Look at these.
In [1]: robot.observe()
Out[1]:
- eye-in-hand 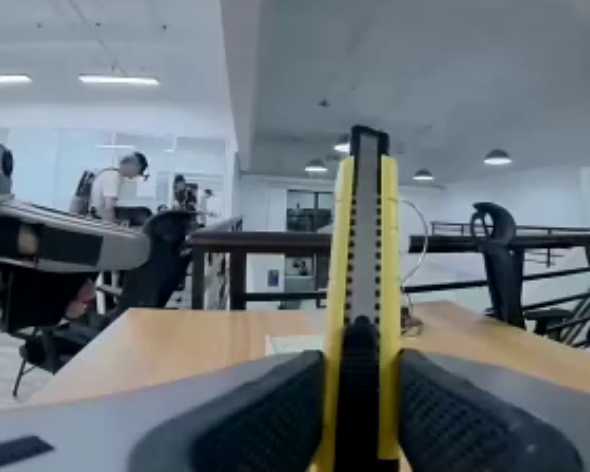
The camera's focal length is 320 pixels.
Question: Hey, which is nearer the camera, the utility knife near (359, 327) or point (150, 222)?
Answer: From the camera's viewpoint, the closer of the utility knife near (359, 327) and point (150, 222) is the utility knife near (359, 327).

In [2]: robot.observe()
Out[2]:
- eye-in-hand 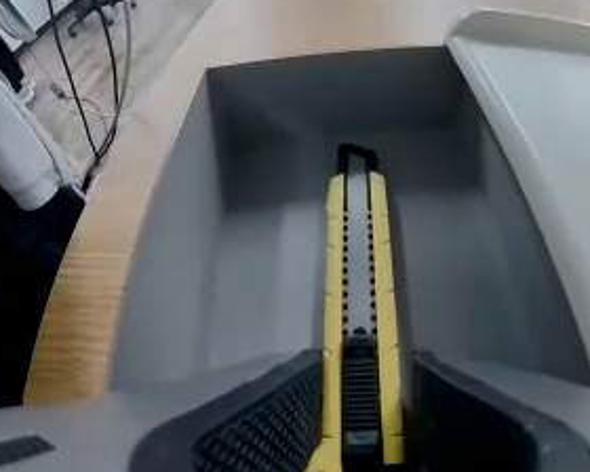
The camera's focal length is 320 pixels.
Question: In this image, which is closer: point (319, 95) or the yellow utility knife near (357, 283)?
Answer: When point (319, 95) and the yellow utility knife near (357, 283) are compared by distance to the camera, the closer is the yellow utility knife near (357, 283).

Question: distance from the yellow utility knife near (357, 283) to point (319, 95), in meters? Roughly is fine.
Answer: The straight-line distance between the yellow utility knife near (357, 283) and point (319, 95) is 0.1 m.

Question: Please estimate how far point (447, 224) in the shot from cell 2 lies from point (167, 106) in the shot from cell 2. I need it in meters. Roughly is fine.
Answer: The distance separating point (447, 224) in the shot from cell 2 and point (167, 106) in the shot from cell 2 is roughly 0.2 m.

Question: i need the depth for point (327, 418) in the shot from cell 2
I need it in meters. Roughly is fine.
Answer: Point (327, 418) in the shot from cell 2 sits 0.1 m from the camera.

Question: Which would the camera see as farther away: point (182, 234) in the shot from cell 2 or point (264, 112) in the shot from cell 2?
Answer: Measured from the camera, the farther of point (182, 234) in the shot from cell 2 and point (264, 112) in the shot from cell 2 is point (264, 112) in the shot from cell 2.

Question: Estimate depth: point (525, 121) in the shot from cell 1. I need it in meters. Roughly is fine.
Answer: Relative to the camera, point (525, 121) in the shot from cell 1 sits at a depth of 4.6 m.

